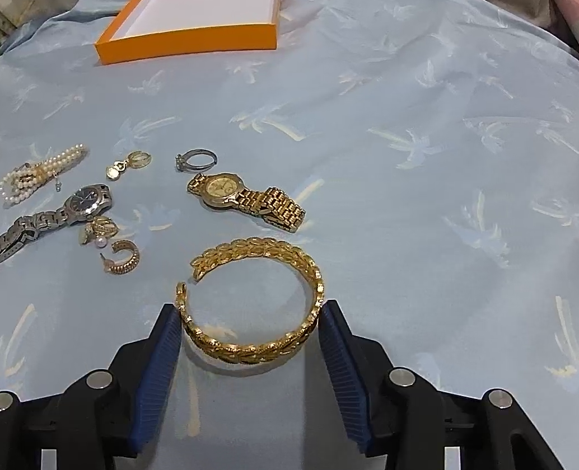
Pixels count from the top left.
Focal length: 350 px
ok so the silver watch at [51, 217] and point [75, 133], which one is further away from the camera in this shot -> point [75, 133]
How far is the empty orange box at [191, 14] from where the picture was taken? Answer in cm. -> 37.3 cm
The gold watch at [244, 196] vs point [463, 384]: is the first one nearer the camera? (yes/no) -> no
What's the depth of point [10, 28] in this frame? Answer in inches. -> 17.0 in
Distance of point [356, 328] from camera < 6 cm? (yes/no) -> no
